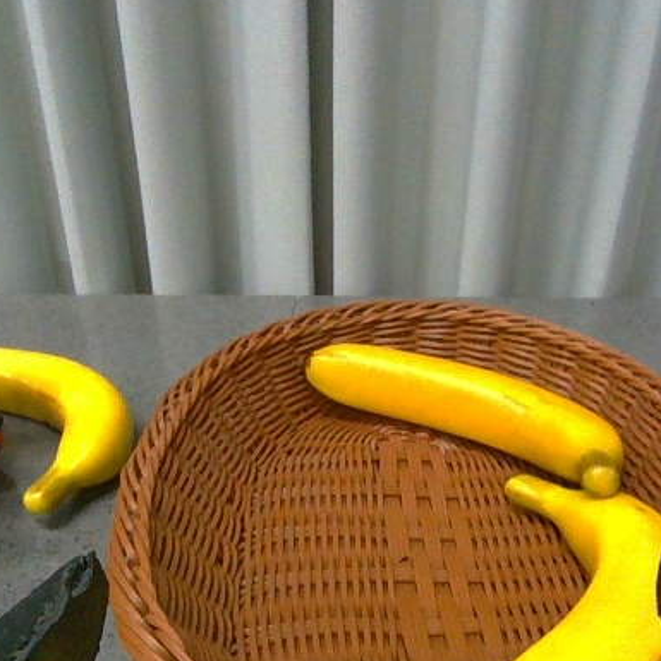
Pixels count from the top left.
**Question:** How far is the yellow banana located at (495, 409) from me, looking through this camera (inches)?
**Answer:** It's roughly 14.6 in from the lens.

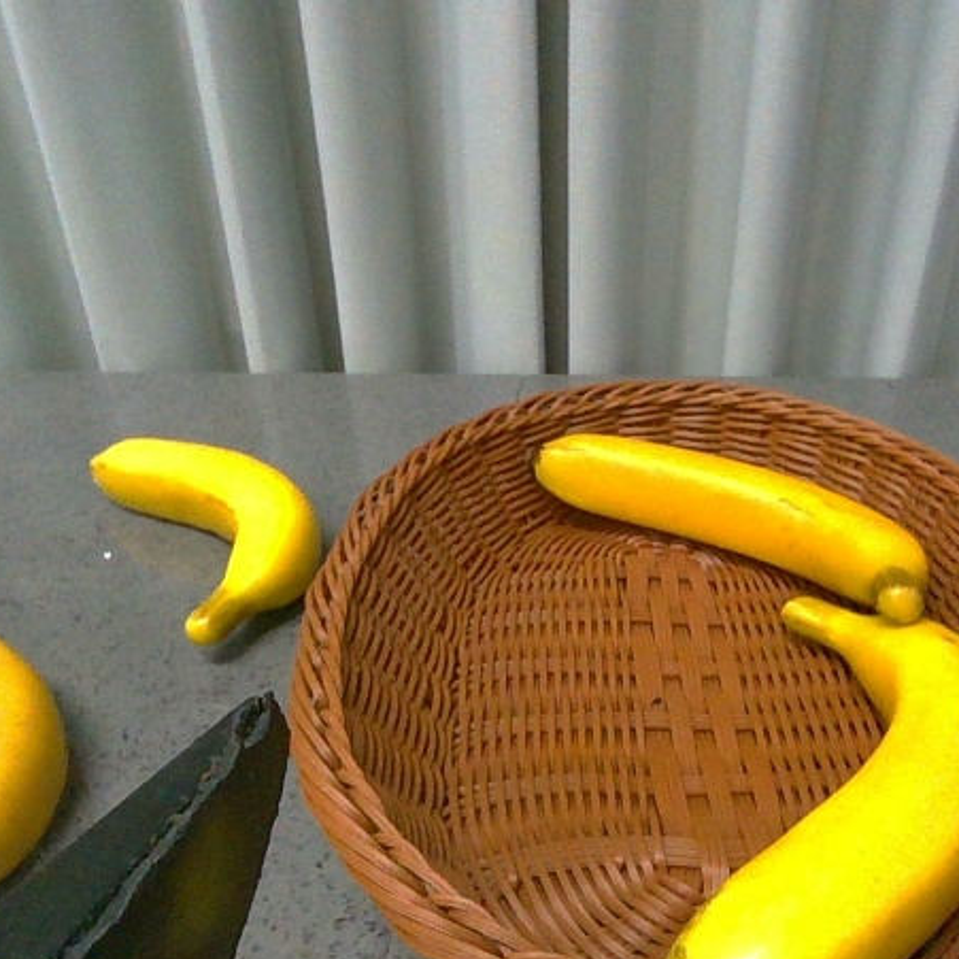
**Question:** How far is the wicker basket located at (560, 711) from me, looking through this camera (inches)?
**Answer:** It's roughly 12.4 in from the lens.

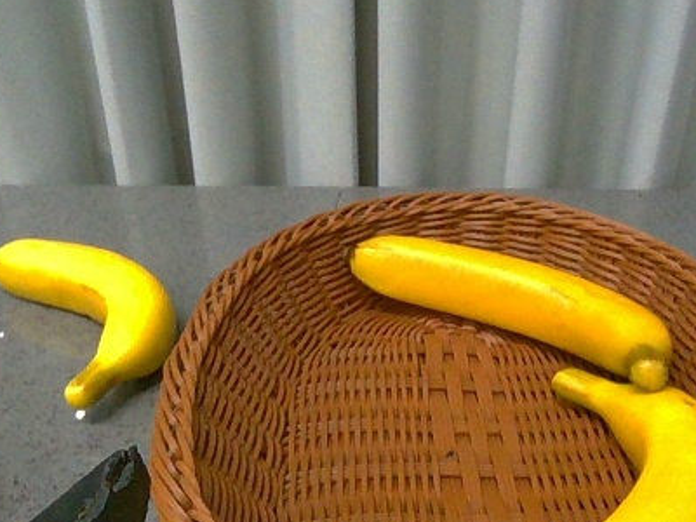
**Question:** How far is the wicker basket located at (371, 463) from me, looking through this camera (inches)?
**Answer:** It's roughly 12.4 in from the lens.

